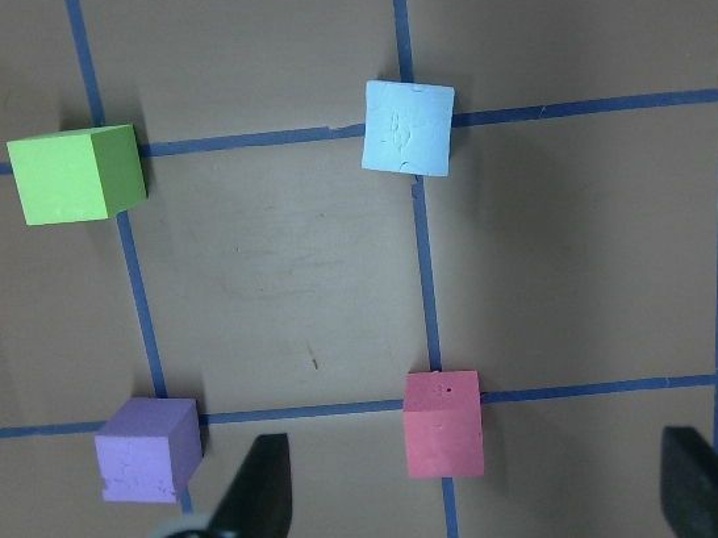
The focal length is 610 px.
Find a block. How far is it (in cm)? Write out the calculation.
Pixel: (74, 175)
Endpoints: (69, 130), (85, 219)
Size in the image = sqrt((85 - 69)^2 + (219 - 130)^2) = 90 px
Real size ≈ 6.2 cm
Distance = focal length * real size / size in the image = 610 * 6.2 / 90 = 42.0 cm
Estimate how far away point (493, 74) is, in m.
0.454
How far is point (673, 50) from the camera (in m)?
0.447
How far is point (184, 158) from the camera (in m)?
0.475
